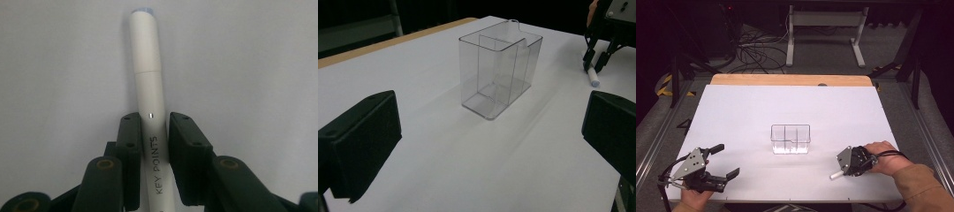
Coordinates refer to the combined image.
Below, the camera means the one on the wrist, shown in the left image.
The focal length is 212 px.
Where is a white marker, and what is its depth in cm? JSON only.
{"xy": [147, 62], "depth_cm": 8.3}
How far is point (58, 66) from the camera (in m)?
0.103
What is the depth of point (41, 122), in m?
0.106
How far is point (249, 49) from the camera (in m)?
0.110
